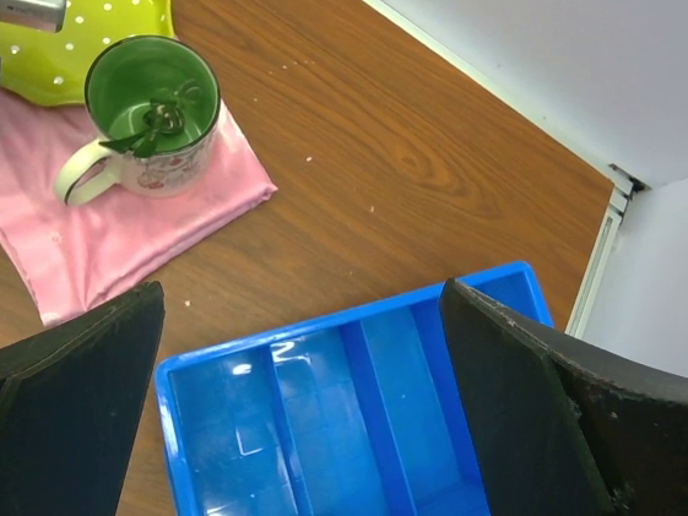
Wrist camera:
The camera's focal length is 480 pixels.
Query: If the robot kept only the right half of the image, would the part of the pink cloth located at [81, 255] still be visible?
A: yes B: no
Result: B
Query: Facing the lens head-on, would the pink cloth located at [81, 255] be off to your left or right?
A: right B: left
Result: A
